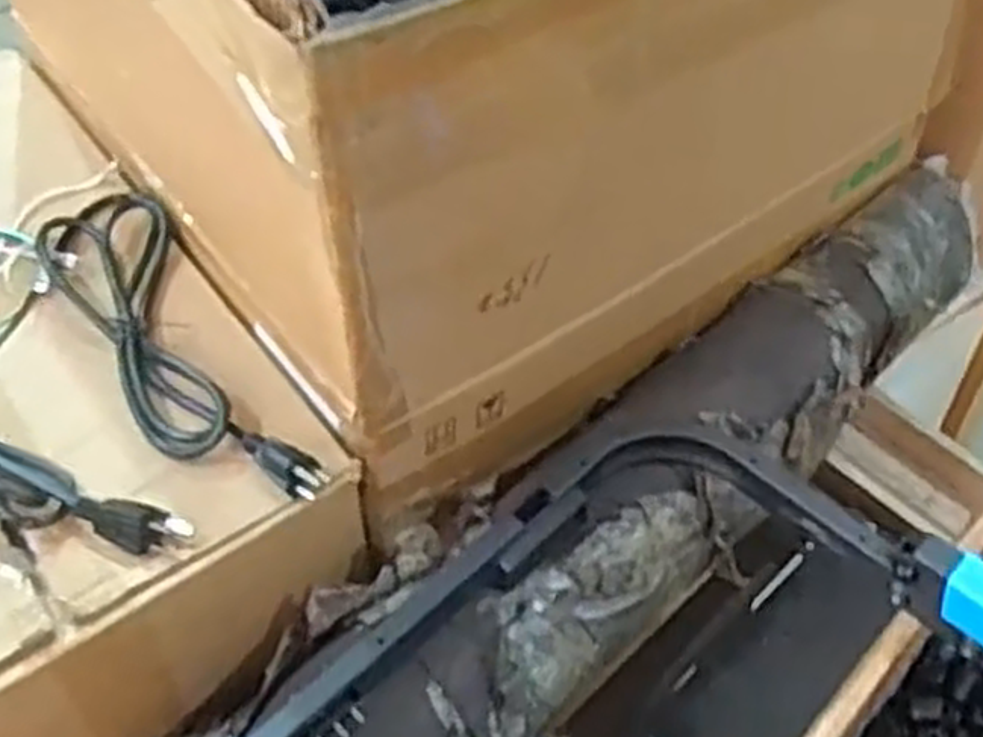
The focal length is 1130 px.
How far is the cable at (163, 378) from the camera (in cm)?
70.8
